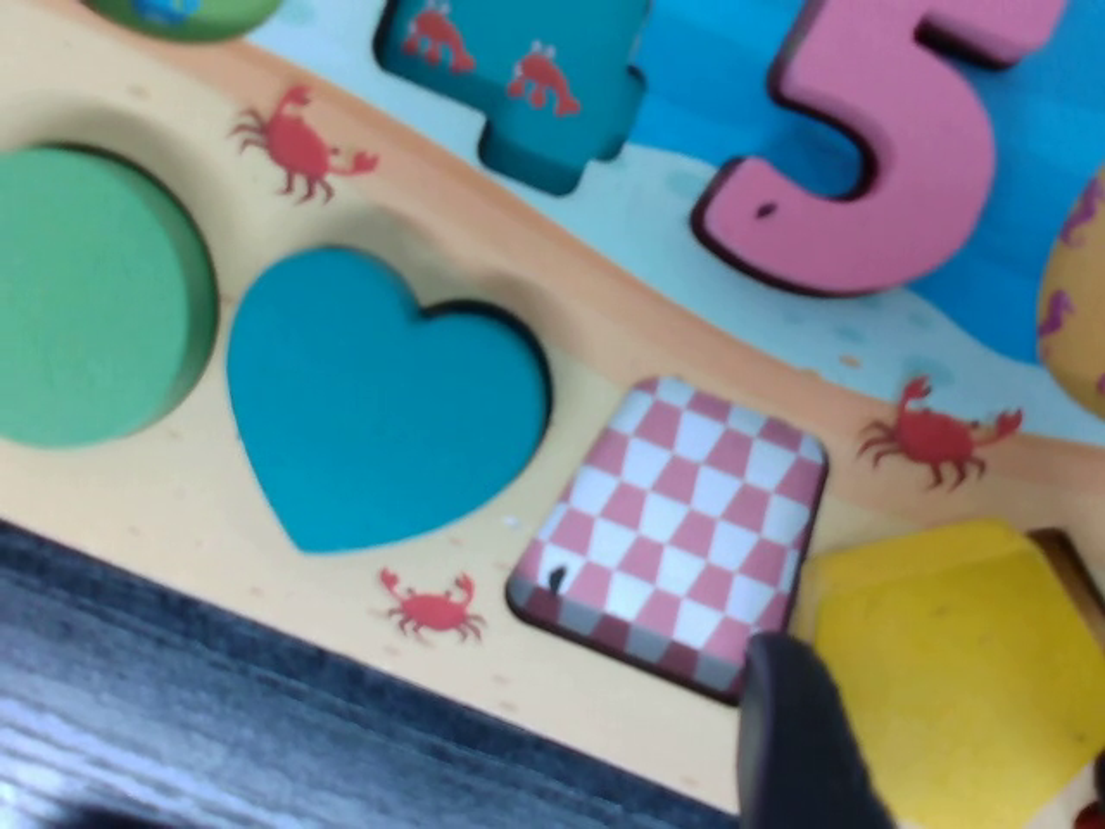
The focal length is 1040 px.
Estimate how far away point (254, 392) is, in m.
0.093
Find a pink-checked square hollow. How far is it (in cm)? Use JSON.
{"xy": [679, 513], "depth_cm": 10.2}
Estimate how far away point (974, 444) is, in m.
0.095
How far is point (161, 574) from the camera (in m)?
0.103
